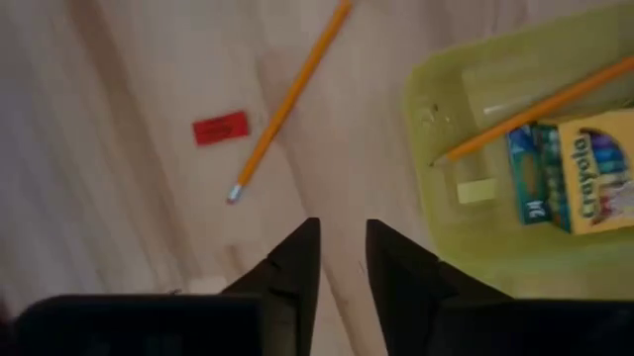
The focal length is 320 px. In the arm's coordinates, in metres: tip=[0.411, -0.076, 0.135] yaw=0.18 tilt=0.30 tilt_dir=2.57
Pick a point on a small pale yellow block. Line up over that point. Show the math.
Small pale yellow block: at (476, 191)
Where the gripper would land: (375, 179)
Offset right in the picture: about 0.074 m
Offset up in the picture: about -0.006 m
Picture right, in the arm's axes = (cos(yaw), sin(yaw)) = (cos(0.18), sin(0.18)) = (0.984, 0.179)
Picture up, in the arm's axes = (-sin(yaw), cos(yaw)) = (-0.179, 0.984)
Move = offset right * picture right + offset up * picture up = 0.074 * (0.984, 0.179) + (-0.006) * (-0.179, 0.984) = (0.074, 0.007) m
New position = tip + move = (0.411, -0.076) + (0.074, 0.007) = (0.485, -0.069) m
Distance to move = sqrt(0.074^2 + 0.007^2) = 0.074 m
Lined up already (within 0.02 m)? 0.074 >= 0.02, so no
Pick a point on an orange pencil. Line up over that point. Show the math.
Orange pencil: at (287, 102)
Where the gripper would land: (375, 179)
Offset right in the picture: about -0.066 m
Offset up in the picture: about 0.060 m
Picture right, in the arm's axes = (cos(yaw), sin(yaw)) = (cos(0.18), sin(0.18)) = (0.984, 0.179)
Picture up, in the arm's axes = (-sin(yaw), cos(yaw)) = (-0.179, 0.984)
Move = offset right * picture right + offset up * picture up = -0.066 * (0.984, 0.179) + 0.060 * (-0.179, 0.984) = (-0.076, 0.047) m
New position = tip + move = (0.411, -0.076) + (-0.076, 0.047) = (0.335, -0.029) m
Distance to move = sqrt((-0.076)^2 + 0.047^2) = 0.089 m
Lined up already (within 0.02 m)? 0.089 >= 0.02, so no
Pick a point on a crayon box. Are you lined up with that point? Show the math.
Crayon box: at (577, 165)
Where the gripper would land: (375, 179)
Offset right in the picture: about 0.121 m
Offset up in the picture: about 0.016 m
Picture right, in the arm's axes = (cos(yaw), sin(yaw)) = (cos(0.18), sin(0.18)) = (0.984, 0.179)
Picture up, in the arm's axes = (-sin(yaw), cos(yaw)) = (-0.179, 0.984)
Move = offset right * picture right + offset up * picture up = 0.121 * (0.984, 0.179) + 0.016 * (-0.179, 0.984) = (0.116, 0.037) m
New position = tip + move = (0.411, -0.076) + (0.116, 0.037) = (0.527, -0.039) m
Distance to move = sqrt(0.116^2 + 0.037^2) = 0.122 m
Lined up (within 0.02 m)? 0.122 >= 0.02, so no
